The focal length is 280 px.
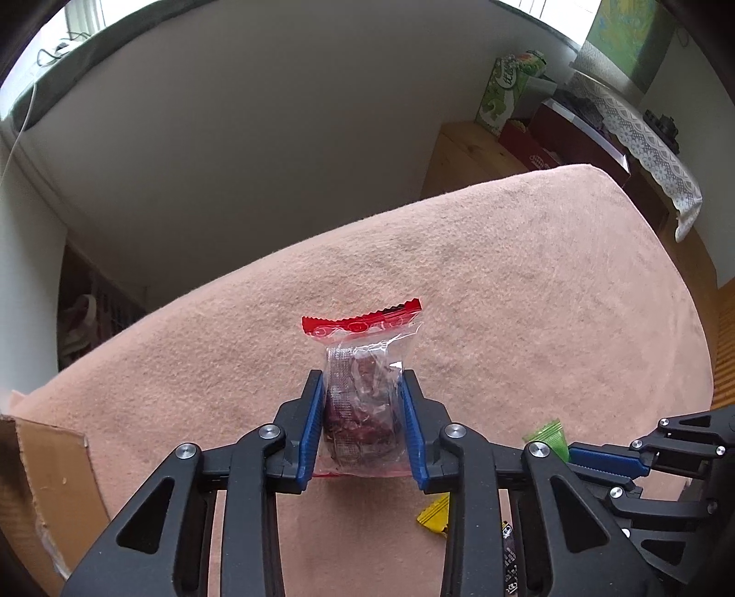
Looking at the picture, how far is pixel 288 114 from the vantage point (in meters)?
0.45

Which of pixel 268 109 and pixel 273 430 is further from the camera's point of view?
pixel 268 109

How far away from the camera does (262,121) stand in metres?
0.43

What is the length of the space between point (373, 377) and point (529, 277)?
0.462 ft

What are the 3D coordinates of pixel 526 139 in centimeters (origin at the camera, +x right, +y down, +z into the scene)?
(43.7, -44.4, 56.5)

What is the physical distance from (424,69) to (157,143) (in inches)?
22.61

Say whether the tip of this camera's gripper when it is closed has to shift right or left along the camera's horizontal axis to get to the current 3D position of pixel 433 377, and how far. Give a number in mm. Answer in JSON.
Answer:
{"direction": "right", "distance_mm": 37}

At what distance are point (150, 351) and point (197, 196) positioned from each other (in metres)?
0.49

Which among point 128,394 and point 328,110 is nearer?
point 128,394

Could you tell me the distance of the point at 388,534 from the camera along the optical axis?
0.346ft

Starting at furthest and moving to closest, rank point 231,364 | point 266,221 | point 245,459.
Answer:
point 266,221
point 231,364
point 245,459

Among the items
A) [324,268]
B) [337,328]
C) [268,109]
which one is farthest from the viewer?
[268,109]

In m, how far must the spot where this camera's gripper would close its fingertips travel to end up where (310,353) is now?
0.03

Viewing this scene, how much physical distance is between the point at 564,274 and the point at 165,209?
65.9 centimetres

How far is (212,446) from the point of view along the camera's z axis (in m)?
0.12

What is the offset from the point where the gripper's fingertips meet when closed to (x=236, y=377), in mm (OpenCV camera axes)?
(-64, 2, 1)

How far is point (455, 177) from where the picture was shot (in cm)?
72.1

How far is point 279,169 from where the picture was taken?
556 mm

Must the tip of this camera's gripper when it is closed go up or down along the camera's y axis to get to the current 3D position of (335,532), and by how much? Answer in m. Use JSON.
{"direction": "down", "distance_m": 0.076}

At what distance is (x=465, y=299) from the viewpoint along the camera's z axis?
0.16 metres

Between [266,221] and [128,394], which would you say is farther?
[266,221]

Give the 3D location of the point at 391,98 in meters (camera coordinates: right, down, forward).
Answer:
(0.066, -0.471, 0.517)

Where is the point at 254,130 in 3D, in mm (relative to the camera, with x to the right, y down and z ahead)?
(-206, -335, 438)

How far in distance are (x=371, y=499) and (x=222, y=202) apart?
2.040 feet

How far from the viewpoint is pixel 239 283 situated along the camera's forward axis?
0.504 ft

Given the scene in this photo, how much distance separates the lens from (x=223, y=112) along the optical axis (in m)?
0.37

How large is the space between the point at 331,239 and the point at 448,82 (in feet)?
2.20
